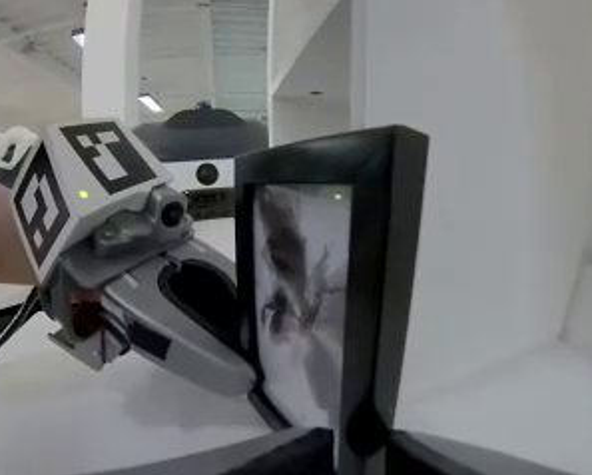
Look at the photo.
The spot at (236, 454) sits 77 millimetres from the camera.
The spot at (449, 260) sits 162 millimetres from the camera.
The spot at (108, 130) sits 187 millimetres from the camera.
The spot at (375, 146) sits 93 millimetres from the camera.
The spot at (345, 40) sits 197 millimetres from the camera.
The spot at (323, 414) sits 115 millimetres from the camera.
